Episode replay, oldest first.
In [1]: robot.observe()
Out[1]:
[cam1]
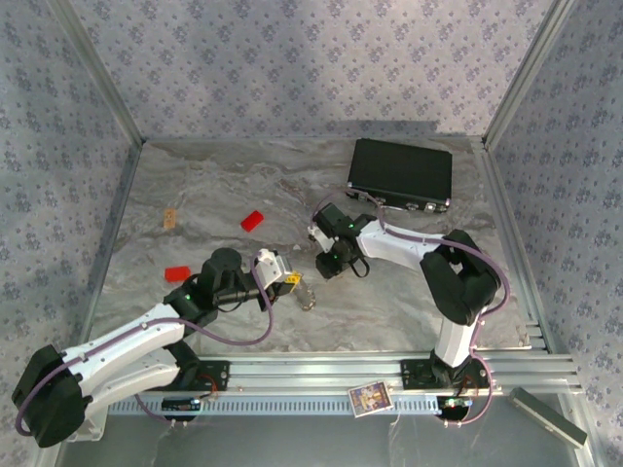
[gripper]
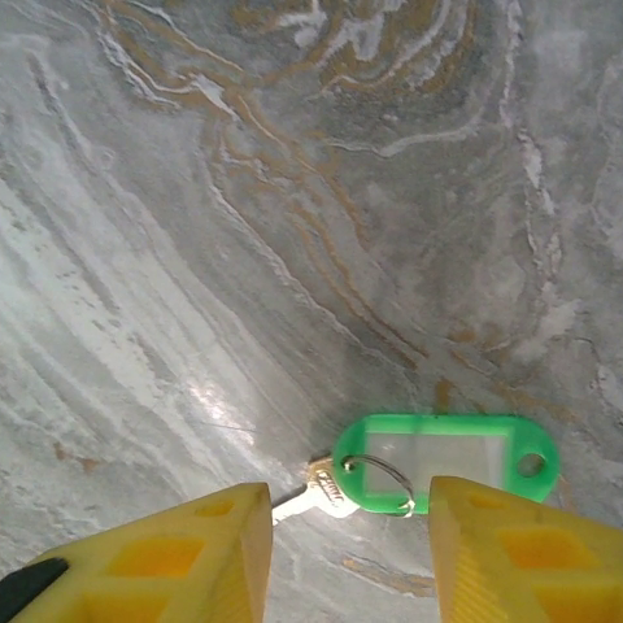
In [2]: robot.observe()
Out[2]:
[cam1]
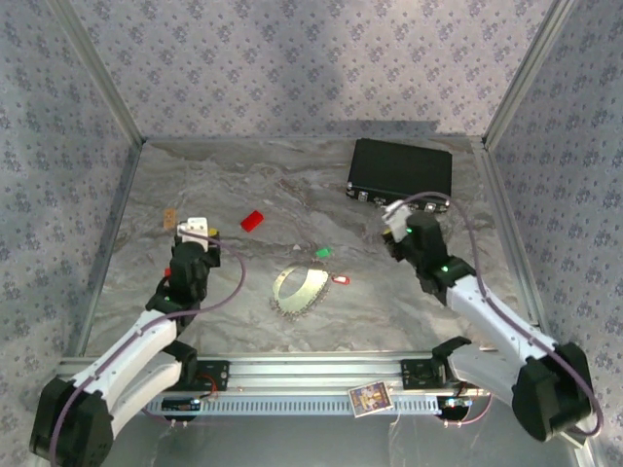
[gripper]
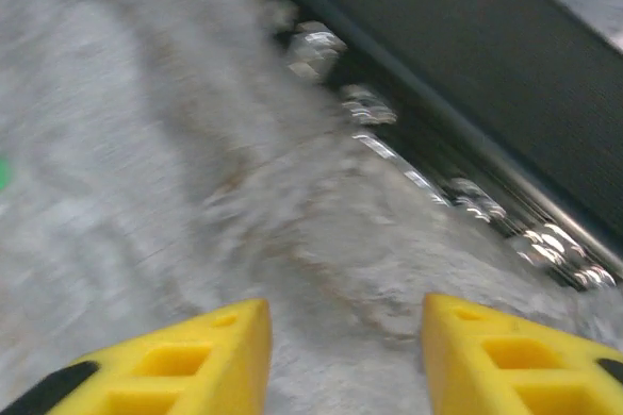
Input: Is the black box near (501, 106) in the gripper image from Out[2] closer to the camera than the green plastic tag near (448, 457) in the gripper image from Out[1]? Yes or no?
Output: no
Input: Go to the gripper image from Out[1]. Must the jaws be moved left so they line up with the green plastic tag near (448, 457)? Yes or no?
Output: no
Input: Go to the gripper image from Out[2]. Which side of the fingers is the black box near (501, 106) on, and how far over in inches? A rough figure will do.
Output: right 4 inches
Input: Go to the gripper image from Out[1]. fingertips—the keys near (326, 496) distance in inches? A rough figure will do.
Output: 1 inch
